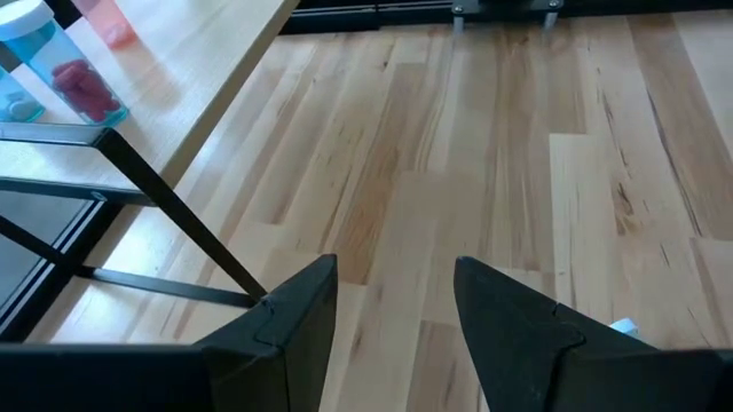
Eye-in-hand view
Operator: How far laterally do the gripper fingers have to travel to be aligned with the white cap near (24, 23)?
Robot: left 0.169 m
Operator: In the approach direction, what's the distance between the fingertips and the white cap near (24, 23)?
Robot: 0.091 m
